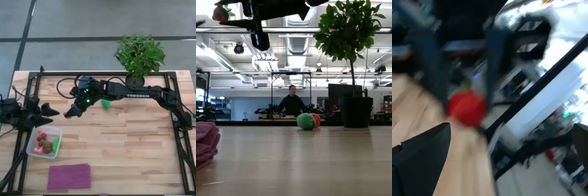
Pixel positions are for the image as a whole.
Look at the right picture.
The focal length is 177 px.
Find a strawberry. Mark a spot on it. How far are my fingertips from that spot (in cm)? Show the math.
Where the fingertips would meet: at (512, 130), depth ~ 11.0 cm
Strawberry: at (466, 106), depth ~ 12.3 cm
Ahead = object depth - fingertip depth = 12.3 - 11.0 = 1.3 cm
Right of the fingertips ~ -3.1 cm
Down from the fingertips ~ -1.4 cm
Straight-line distance = sqrt(ahead**2 + right**2 + down**2) = sqrt(1.3**2 + (-3.1)**2 + (-1.4)**2) = 3.6 cm
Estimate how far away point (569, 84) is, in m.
3.555
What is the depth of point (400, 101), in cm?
44.7
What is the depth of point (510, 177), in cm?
223.9
